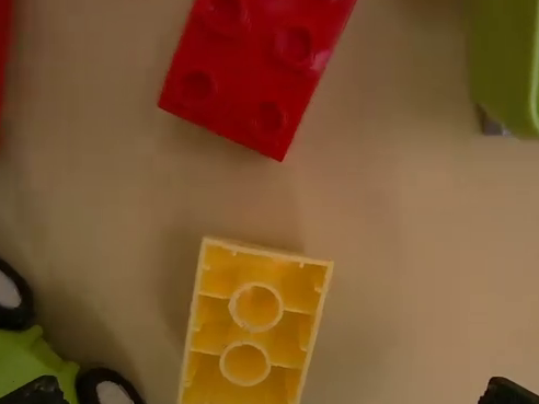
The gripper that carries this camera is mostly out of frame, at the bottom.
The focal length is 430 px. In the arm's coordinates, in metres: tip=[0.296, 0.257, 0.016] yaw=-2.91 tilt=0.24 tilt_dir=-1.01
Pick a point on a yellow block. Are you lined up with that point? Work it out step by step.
Yellow block: pixel (254, 332)
Going straight down, the gripper lands at: (276, 361)
Gap right in the image ≈ -0.005 m
Gap up in the image ≈ 0.008 m
Image right, in the arm's axes = (cos(yaw), sin(yaw)) = (cos(-2.91), sin(-2.91)) = (-0.973, -0.230)
Image up, in the arm's axes = (-sin(yaw), cos(yaw)) = (0.230, -0.973)
Move = gap right × image right + gap up × image up = -0.005 × (-0.973, -0.230) + 0.008 × (0.230, -0.973) = (0.007, -0.007) m
Goal = tip + move = (0.296, 0.257) + (0.007, -0.007) = (0.303, 0.250) m
Length of the move = √(0.007² + (-0.007)²) = 0.010 m
Lined up (within 0.02 m)? 0.010 < 0.02, so yes
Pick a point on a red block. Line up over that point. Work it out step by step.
Red block: pixel (262, 56)
Going straight down, the gripper lands at: (276, 361)
Gap right in the image ≈ -0.003 m
Gap up in the image ≈ 0.075 m
Image right, in the arm's axes = (cos(yaw), sin(yaw)) = (cos(-2.91), sin(-2.91)) = (-0.973, -0.230)
Image up, in the arm's axes = (-sin(yaw), cos(yaw)) = (0.230, -0.973)
Move = gap right × image right + gap up × image up = -0.003 × (-0.973, -0.230) + 0.075 × (0.230, -0.973) = (0.020, -0.072) m
Goal = tip + move = (0.296, 0.257) + (0.020, -0.072) = (0.316, 0.185) m
Length of the move = √(0.020² + (-0.072)²) = 0.075 m
Lined up to begin with (within 0.02 m)? 0.075 ≥ 0.02, so no
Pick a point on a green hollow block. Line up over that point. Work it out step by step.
Green hollow block: pixel (512, 68)
Going straight down, the gripper lands at: (276, 361)
Gap right in the image ≈ 0.050 m
Gap up in the image ≈ 0.071 m
Image right, in the arm's axes = (cos(yaw), sin(yaw)) = (cos(-2.91), sin(-2.91)) = (-0.973, -0.230)
Image up, in the arm's axes = (-sin(yaw), cos(yaw)) = (0.230, -0.973)
Move = gap right × image right + gap up × image up = 0.050 × (-0.973, -0.230) + 0.071 × (0.230, -0.973) = (-0.032, -0.081) m
Goal = tip + move = (0.296, 0.257) + (-0.032, -0.081) = (0.264, 0.176) m
Length of the move = √((-0.032)² + (-0.081)²) = 0.087 m
Lined up to begin with (within 0.02 m)? 0.087 ≥ 0.02, so no
